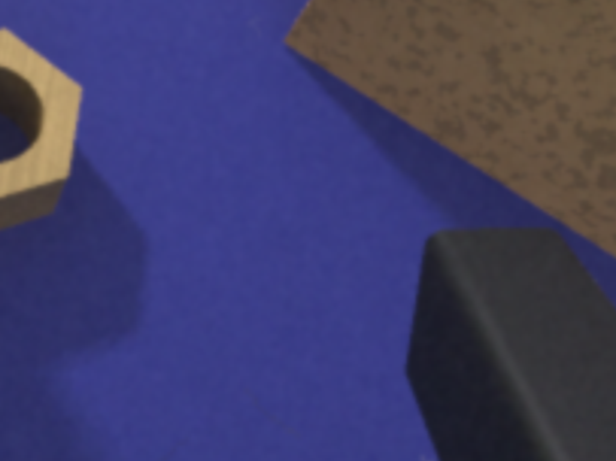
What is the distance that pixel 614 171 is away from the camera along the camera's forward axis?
0.154 metres

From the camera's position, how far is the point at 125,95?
0.467ft

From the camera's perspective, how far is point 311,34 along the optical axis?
0.155 m

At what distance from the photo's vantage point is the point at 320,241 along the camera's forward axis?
0.147 metres

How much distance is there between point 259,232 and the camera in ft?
0.469

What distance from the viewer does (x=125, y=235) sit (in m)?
0.133
